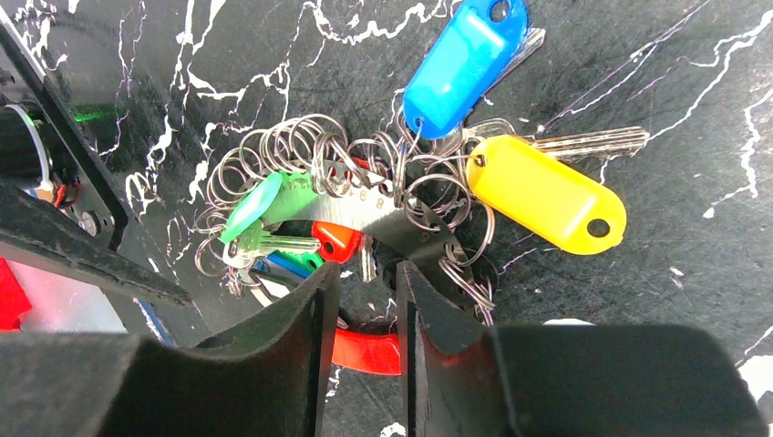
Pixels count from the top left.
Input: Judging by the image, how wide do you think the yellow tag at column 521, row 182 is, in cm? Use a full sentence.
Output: The yellow tag at column 521, row 182 is roughly 2.1 centimetres across.
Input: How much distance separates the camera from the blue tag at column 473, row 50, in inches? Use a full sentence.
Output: The distance between the lens and the blue tag at column 473, row 50 is 4.5 inches.
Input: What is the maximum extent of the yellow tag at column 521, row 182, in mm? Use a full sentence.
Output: Tip to tip, the yellow tag at column 521, row 182 measures about 49 millimetres.
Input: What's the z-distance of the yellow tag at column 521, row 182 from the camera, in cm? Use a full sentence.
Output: The distance from the camera to the yellow tag at column 521, row 182 is 11.6 centimetres.
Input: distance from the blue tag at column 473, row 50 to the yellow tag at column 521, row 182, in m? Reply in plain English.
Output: Straight-line distance, the blue tag at column 473, row 50 to the yellow tag at column 521, row 182: 0.041 metres.
